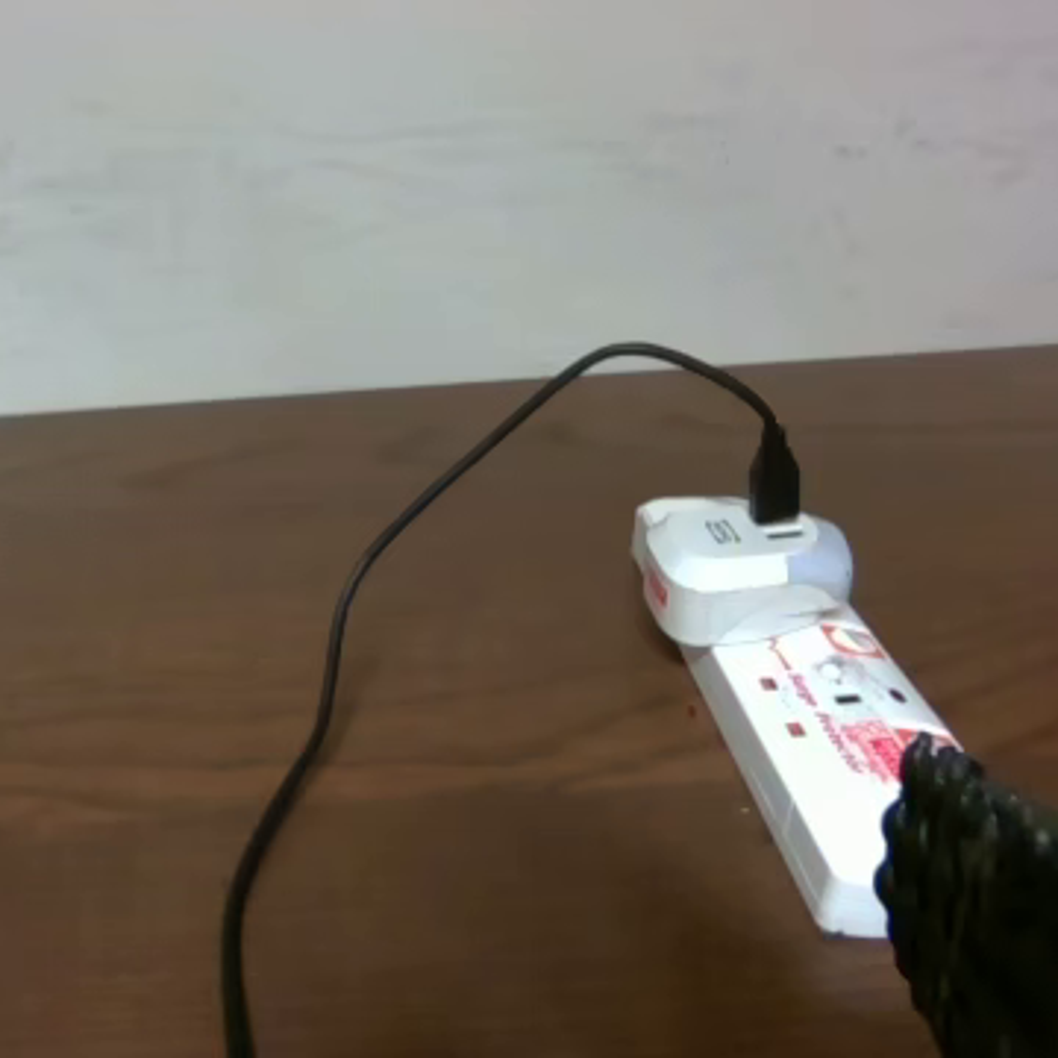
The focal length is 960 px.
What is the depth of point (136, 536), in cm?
47.9
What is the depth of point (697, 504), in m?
0.356
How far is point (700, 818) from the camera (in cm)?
30.3
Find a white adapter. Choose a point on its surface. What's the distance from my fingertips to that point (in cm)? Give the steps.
Where the fingertips would meet: pixel (388, 874), depth ≈ 9.5 cm
White adapter: pixel (821, 709), depth ≈ 30.1 cm
Forward = object depth - fingertip depth = 30.1 - 9.5 = 20.6 cm
Right of the fingertips ≈ 13.7 cm
Down from the fingertips ≈ 2.4 cm
Straight-line distance = √(forward² + right² + down²) = √(20.6² + 13.7² + 2.4²) = 24.9 cm
